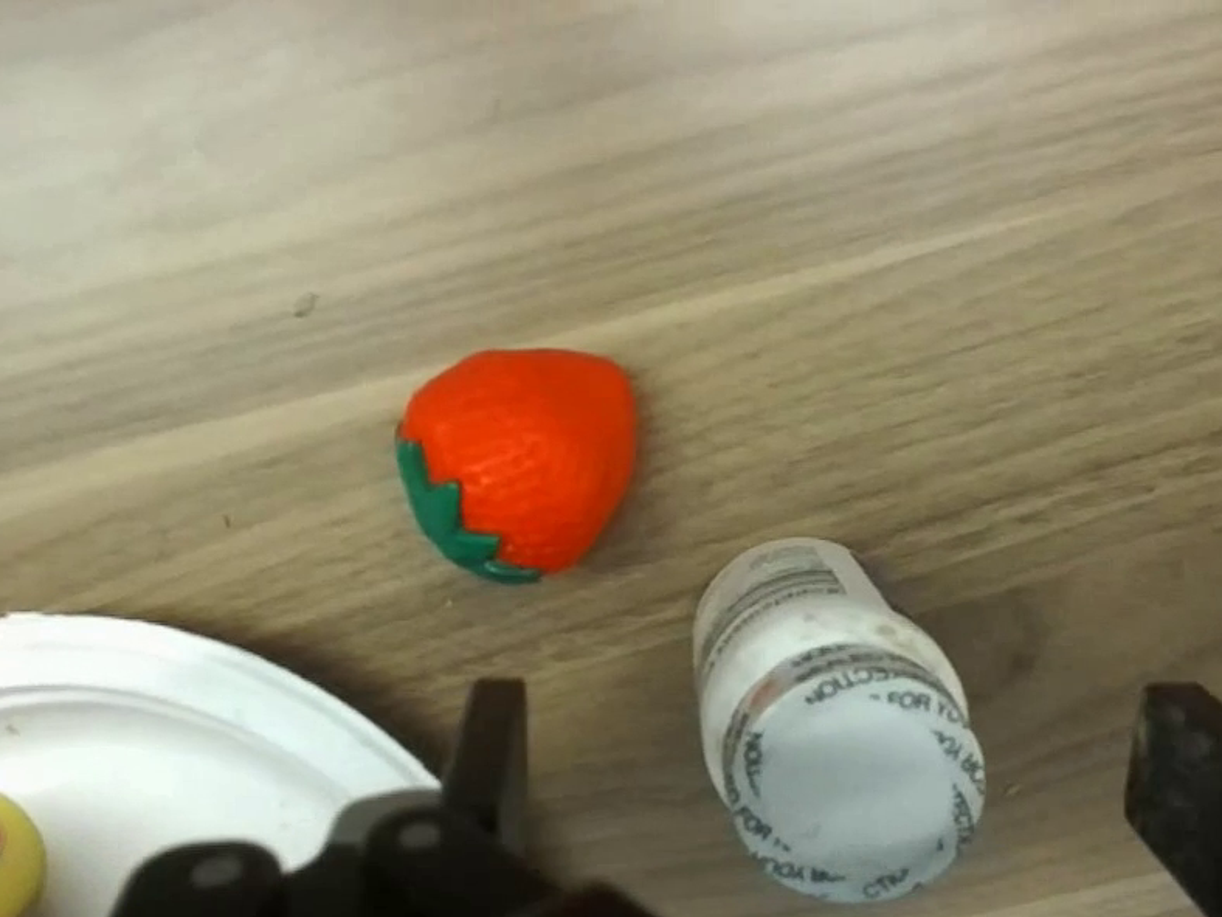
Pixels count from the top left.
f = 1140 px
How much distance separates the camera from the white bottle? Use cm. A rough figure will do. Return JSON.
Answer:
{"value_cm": 17}
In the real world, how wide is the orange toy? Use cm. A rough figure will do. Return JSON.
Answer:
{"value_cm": 5}
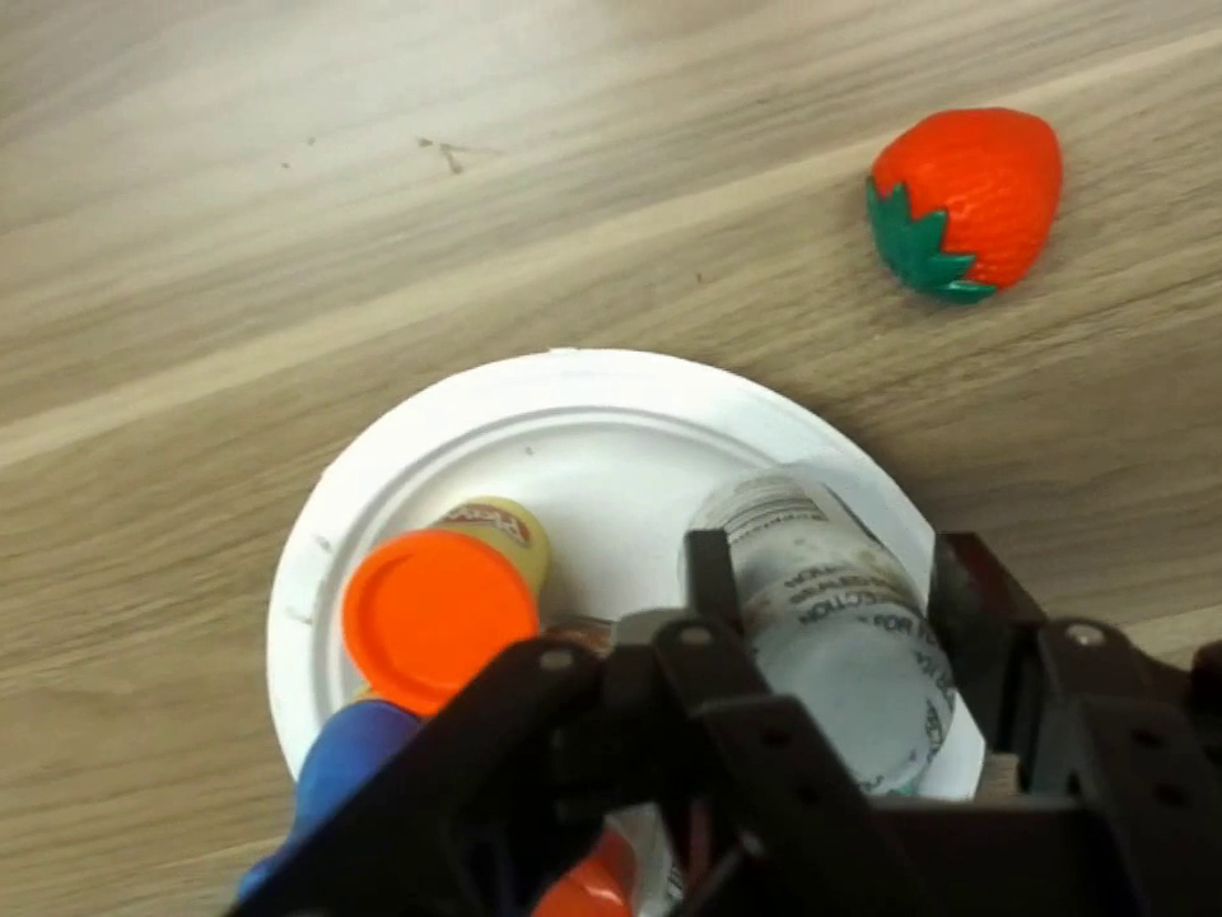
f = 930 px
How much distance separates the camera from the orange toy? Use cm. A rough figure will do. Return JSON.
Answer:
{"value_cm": 21}
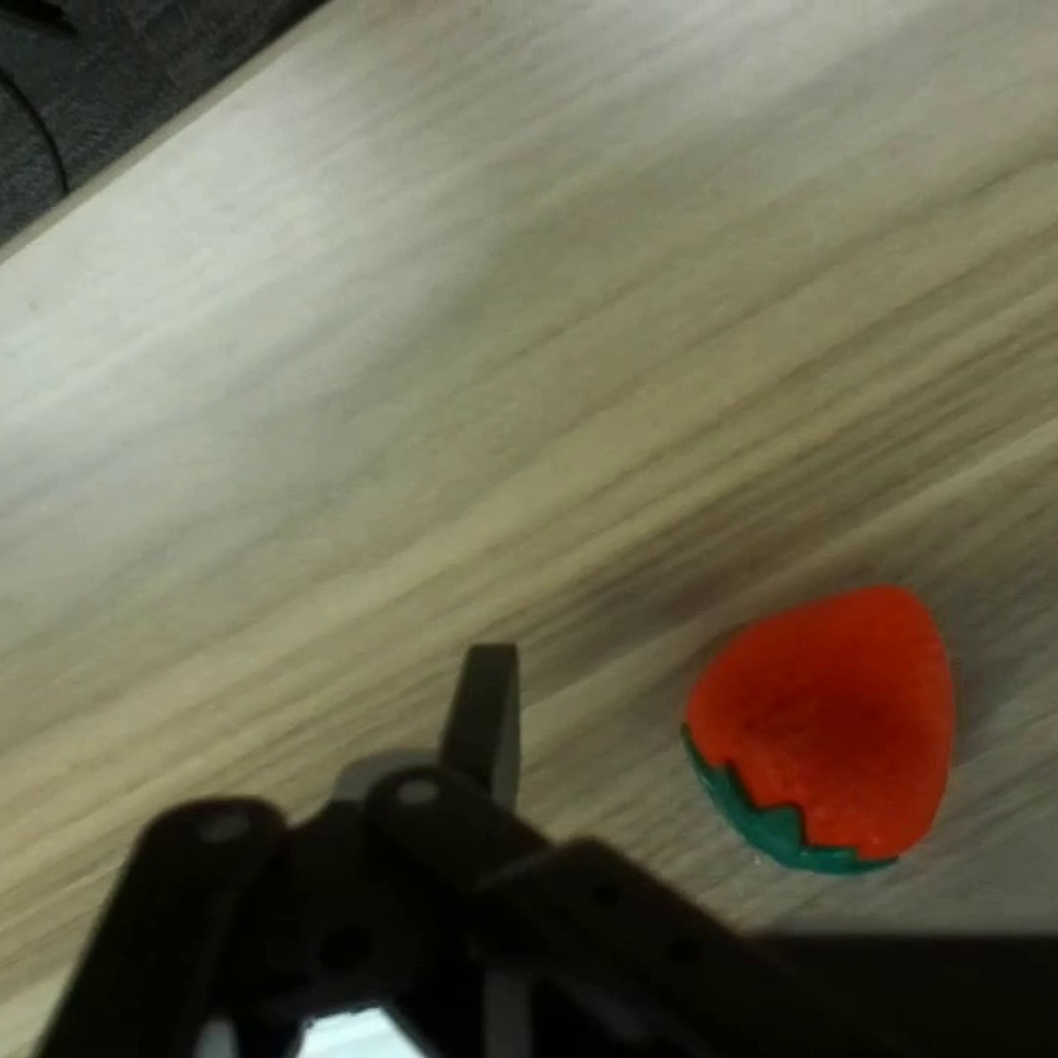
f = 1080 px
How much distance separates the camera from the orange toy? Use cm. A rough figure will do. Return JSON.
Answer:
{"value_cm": 17}
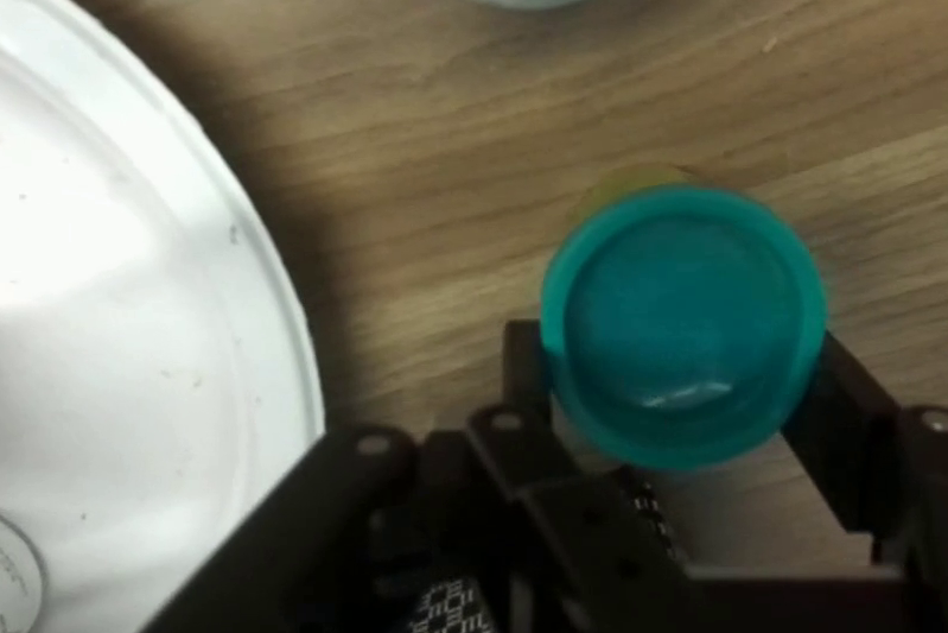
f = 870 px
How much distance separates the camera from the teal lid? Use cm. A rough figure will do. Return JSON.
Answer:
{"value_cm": 16}
